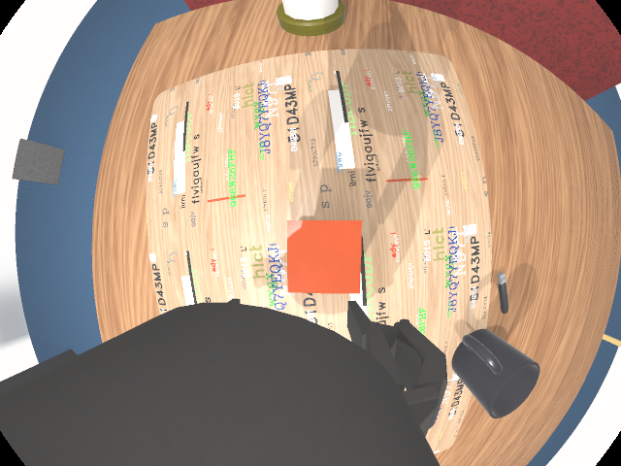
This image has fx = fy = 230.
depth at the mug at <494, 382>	129 mm
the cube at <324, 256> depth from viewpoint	164 mm
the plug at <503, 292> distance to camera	196 mm
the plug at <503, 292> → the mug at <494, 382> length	110 mm
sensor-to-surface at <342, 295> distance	218 mm
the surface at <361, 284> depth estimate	216 mm
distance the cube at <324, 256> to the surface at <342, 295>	73 mm
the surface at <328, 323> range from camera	220 mm
